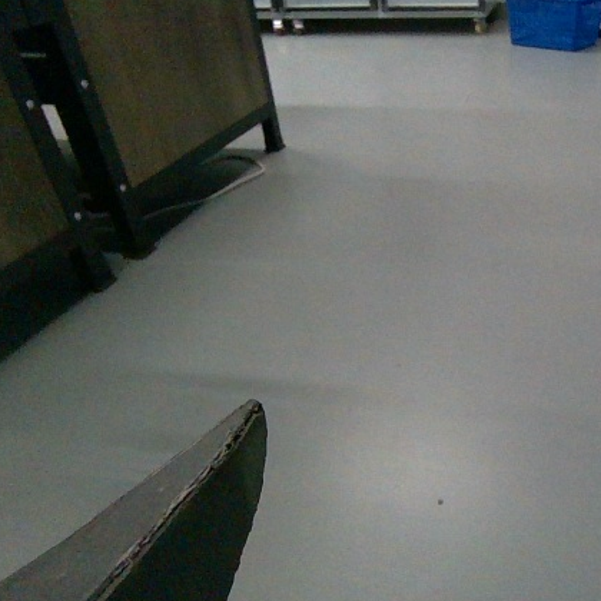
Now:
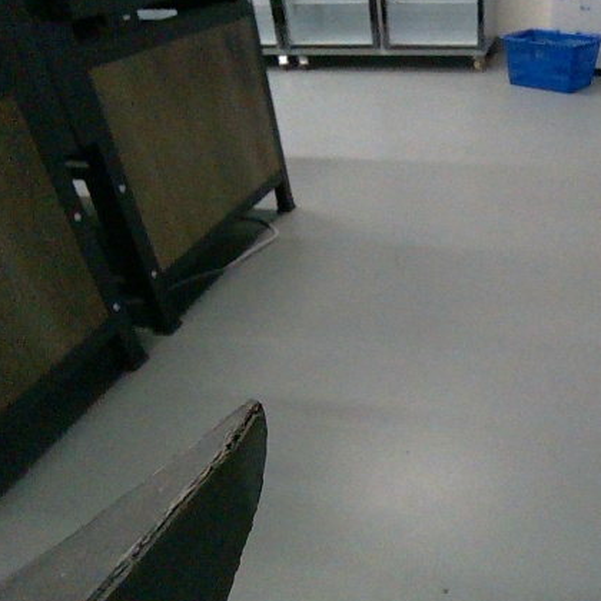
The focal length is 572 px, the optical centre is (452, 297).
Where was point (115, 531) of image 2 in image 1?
on the gripper
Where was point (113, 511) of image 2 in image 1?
on the gripper
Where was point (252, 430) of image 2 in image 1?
on the gripper
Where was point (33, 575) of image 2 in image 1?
on the gripper
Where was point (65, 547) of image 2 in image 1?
on the gripper
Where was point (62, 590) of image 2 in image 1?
on the gripper
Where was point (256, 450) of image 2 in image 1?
on the gripper
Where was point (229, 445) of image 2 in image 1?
on the gripper
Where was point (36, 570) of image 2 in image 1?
on the gripper
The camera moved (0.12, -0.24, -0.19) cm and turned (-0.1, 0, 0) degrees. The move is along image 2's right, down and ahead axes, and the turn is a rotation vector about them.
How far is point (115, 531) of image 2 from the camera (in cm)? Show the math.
In image 1: it moves with the camera, so can't triangulate
Depth by eye ≈ 6.8 cm
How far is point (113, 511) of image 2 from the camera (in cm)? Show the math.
In image 1: it moves with the camera, so can't triangulate
Depth by eye ≈ 7.1 cm
